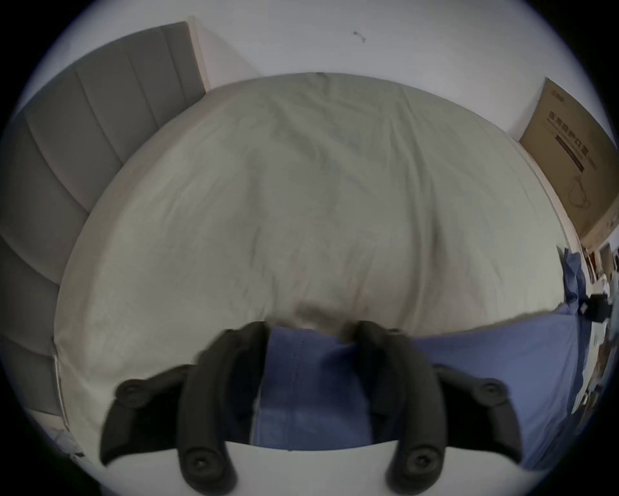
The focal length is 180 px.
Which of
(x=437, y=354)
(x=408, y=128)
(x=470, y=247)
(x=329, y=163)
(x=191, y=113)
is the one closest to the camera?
(x=437, y=354)

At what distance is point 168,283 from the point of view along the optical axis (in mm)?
115

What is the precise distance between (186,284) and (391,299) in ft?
0.472

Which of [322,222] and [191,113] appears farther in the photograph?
[191,113]

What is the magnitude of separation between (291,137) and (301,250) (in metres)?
0.153

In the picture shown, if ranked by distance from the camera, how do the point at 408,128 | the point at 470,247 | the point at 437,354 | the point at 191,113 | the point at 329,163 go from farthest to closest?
the point at 191,113 > the point at 408,128 > the point at 329,163 > the point at 470,247 > the point at 437,354

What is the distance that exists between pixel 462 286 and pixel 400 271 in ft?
0.187

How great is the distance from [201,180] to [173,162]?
0.313 feet

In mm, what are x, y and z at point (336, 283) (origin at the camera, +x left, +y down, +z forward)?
(-16, 22, 113)

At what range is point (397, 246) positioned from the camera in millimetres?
123

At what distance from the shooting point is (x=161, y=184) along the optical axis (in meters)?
0.174

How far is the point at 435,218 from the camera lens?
5.29 inches

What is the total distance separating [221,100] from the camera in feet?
1.087

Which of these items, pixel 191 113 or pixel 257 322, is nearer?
pixel 257 322

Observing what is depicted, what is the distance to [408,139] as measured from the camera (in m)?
0.195

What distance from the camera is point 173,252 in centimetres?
12.8

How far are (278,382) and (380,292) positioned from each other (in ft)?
0.282

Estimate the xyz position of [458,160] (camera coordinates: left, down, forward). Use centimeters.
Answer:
(-21.0, -12.5, 18.2)

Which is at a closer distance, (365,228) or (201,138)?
(365,228)

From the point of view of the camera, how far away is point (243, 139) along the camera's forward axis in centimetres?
19.9

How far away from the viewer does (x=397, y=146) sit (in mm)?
184

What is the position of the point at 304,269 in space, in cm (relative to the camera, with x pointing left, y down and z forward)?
(0.3, 1.3, 11.8)

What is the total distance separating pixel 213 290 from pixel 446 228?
19.0 centimetres
